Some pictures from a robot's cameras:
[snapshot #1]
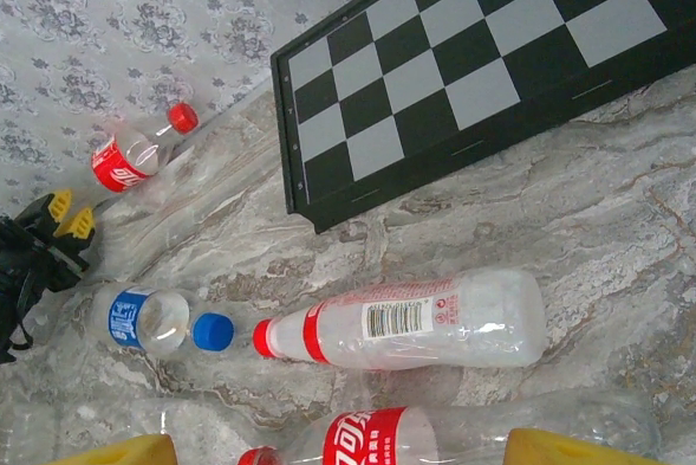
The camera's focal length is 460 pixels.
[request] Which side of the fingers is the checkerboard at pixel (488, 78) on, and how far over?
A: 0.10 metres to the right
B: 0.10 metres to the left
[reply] A
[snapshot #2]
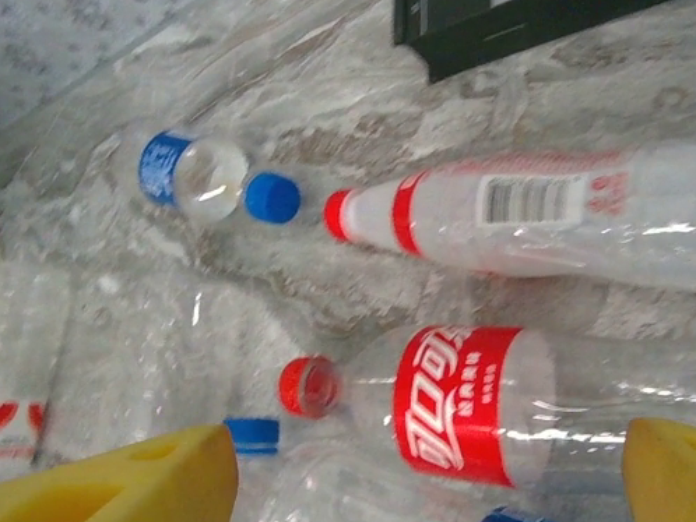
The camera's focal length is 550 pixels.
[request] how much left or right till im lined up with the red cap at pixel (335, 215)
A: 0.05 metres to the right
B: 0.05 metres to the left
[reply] B
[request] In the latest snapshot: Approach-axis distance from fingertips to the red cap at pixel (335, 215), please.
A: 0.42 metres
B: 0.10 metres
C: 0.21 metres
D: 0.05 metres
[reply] C
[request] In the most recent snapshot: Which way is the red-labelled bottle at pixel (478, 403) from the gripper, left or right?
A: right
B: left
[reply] A
